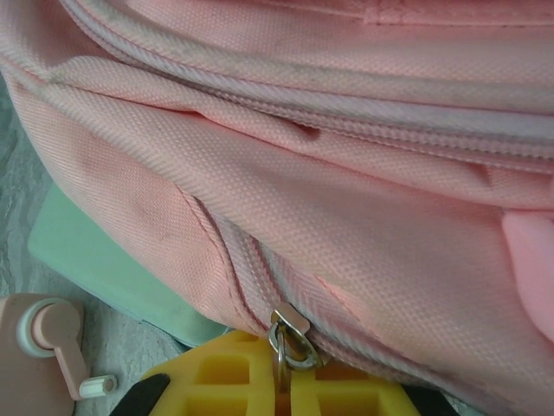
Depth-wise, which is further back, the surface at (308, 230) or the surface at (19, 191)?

The surface at (19, 191)

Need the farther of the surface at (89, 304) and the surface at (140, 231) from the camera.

The surface at (89, 304)

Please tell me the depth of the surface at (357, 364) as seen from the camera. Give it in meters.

Approx. 0.064 m

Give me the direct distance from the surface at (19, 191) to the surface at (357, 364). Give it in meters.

Approx. 0.382 m

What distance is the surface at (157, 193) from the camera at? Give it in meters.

Approx. 0.077 m

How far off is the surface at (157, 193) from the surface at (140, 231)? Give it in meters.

Approx. 0.011 m

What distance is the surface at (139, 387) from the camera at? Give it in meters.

Approx. 0.060 m

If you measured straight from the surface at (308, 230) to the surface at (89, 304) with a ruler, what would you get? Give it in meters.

Approx. 0.235 m

